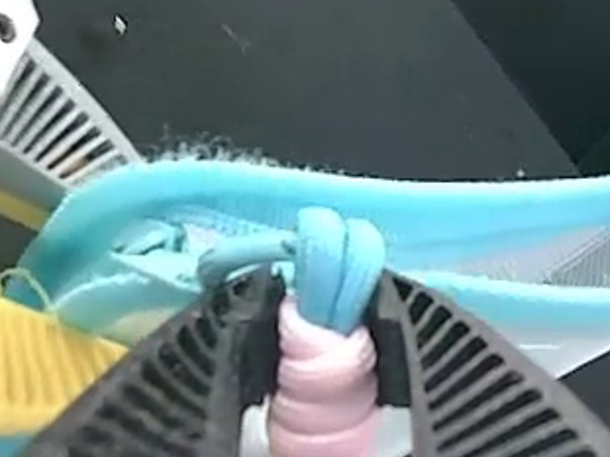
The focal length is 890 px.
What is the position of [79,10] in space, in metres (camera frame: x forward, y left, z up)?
(0.434, 0.109, 0.106)

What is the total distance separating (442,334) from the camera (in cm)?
11.3

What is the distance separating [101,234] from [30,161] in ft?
0.060

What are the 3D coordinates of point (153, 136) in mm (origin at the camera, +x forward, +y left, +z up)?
(409, 68, 42)

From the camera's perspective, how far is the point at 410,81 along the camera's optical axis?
1.669ft

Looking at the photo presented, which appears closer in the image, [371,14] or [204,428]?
[204,428]

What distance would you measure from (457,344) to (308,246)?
28mm

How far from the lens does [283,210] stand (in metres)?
0.165

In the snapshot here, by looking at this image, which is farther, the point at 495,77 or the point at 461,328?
the point at 495,77

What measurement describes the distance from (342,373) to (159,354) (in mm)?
27

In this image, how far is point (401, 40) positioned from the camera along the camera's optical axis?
52.7 centimetres

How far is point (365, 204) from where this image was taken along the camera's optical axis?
6.55 inches

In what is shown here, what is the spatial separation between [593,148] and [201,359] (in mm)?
665

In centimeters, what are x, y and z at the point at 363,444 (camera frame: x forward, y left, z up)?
(12.9, -0.8, -3.0)

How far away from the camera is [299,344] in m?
0.124

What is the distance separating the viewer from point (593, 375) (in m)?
0.436

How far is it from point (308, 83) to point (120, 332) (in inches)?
12.74

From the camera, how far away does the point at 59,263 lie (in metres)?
0.171

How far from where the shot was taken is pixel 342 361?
0.407 feet
